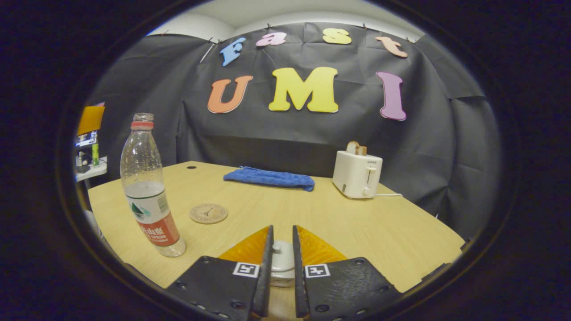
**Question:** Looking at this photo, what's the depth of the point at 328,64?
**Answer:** about 580 millimetres

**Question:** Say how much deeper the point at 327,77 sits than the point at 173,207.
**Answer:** about 336 millimetres

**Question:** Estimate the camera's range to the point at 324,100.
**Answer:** about 617 millimetres

